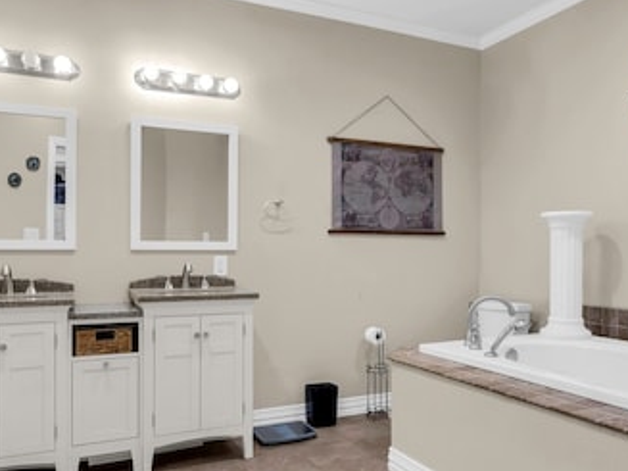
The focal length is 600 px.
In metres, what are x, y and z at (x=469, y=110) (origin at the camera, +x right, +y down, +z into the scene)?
(1.19, -0.95, 4.45)

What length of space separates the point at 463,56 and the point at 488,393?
2.91m

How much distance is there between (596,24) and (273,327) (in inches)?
107

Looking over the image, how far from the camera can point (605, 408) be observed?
1938mm

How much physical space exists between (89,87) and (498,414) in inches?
107

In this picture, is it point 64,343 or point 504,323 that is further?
point 504,323

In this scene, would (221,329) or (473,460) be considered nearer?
(473,460)

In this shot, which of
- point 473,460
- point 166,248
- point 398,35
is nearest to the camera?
point 473,460

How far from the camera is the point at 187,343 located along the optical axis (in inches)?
123

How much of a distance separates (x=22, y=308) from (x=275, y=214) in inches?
60.3

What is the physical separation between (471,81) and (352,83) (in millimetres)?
1016

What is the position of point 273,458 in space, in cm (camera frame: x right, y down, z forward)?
(-20, 119, 324)

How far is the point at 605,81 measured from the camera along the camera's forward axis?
3.37 m

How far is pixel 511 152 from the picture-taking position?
413cm

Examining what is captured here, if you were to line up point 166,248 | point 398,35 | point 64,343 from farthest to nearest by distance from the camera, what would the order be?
1. point 398,35
2. point 166,248
3. point 64,343

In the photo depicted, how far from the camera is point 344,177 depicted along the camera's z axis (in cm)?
403

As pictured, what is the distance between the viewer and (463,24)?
4.20 meters

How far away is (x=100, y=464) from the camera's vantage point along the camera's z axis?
3.22 m

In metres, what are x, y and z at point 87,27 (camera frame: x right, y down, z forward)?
(-1.23, -1.15, 3.46)

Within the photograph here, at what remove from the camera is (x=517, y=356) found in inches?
122

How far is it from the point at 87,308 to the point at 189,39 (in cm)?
166

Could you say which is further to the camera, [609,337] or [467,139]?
[467,139]

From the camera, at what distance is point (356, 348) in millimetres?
4055
